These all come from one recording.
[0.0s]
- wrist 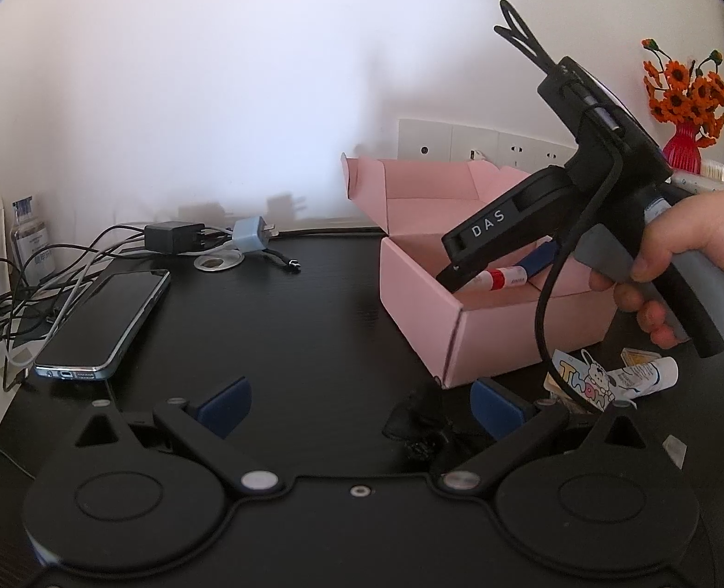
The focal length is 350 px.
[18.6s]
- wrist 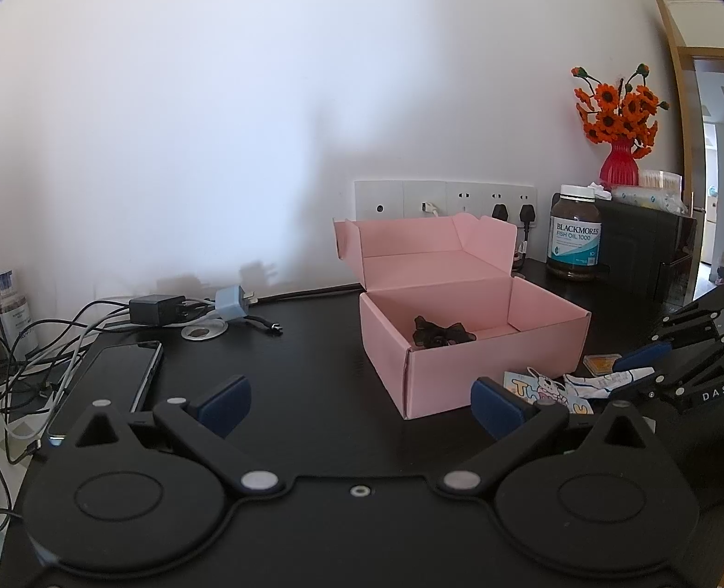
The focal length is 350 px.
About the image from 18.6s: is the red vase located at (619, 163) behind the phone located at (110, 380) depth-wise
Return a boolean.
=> true
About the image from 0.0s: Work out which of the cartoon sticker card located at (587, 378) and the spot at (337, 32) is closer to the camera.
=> cartoon sticker card located at (587, 378)
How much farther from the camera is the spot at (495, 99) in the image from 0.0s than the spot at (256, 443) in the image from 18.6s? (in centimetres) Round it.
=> 25
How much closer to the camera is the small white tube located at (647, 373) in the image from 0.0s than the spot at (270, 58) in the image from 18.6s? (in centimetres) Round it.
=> 23
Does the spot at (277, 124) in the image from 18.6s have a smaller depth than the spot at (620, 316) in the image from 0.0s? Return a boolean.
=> false
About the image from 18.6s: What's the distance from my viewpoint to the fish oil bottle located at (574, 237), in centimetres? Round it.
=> 50
